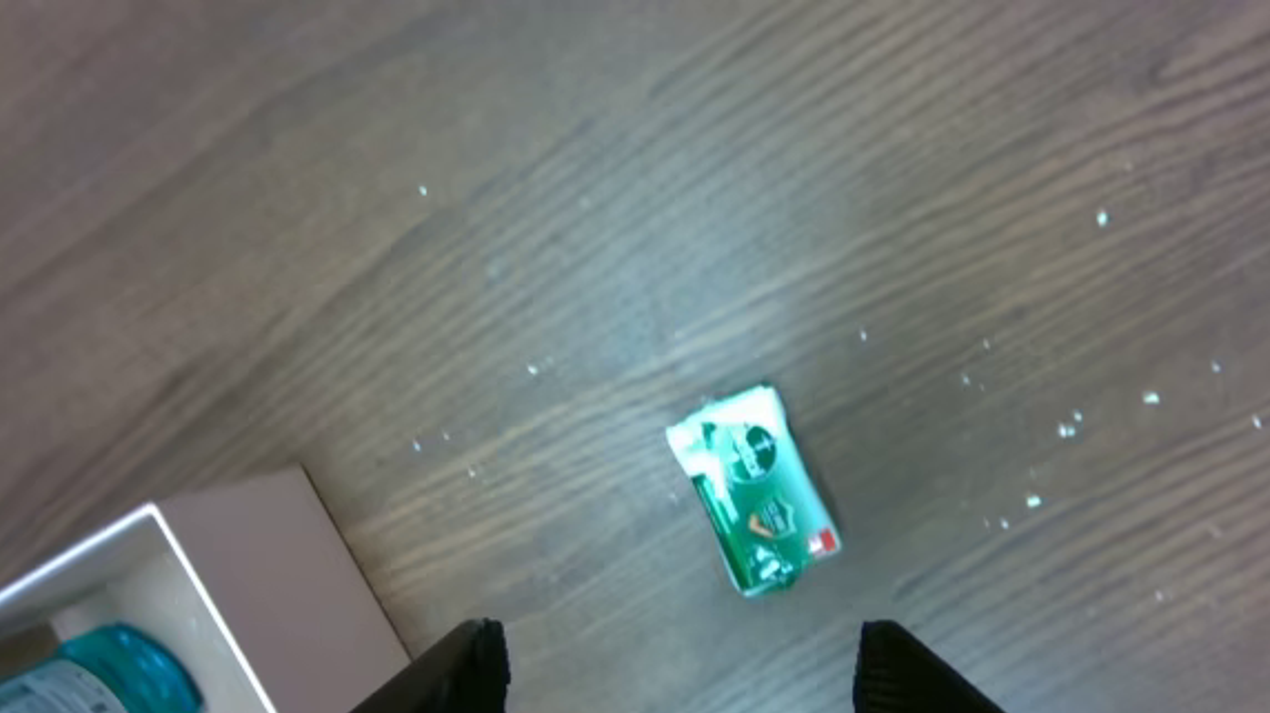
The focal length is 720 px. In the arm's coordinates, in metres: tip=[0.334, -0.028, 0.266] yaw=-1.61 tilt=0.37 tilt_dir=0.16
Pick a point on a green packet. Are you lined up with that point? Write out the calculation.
Green packet: pixel (731, 443)
Spot straight below the gripper: (712, 439)
Error right in the picture ~ 0.008 m
Error up in the picture ~ -0.002 m
Picture right, in the arm's axes = (cos(yaw), sin(yaw)) = (cos(-1.61), sin(-1.61)) = (-0.039, -0.999)
Picture up, in the arm's axes = (-sin(yaw), cos(yaw)) = (0.999, -0.039)
Move = error right * picture right + error up * picture up = 0.008 * (-0.039, -0.999) + (-0.002) * (0.999, -0.039) = (-0.002, -0.008) m
Target = tip + move = (0.334, -0.028) + (-0.002, -0.008) = (0.332, -0.036) m
Length of the move = sqrt((-0.002)**2 + (-0.008)**2) = 0.008 m
Lined up (within 0.02 m)? 0.008 < 0.02, so yes
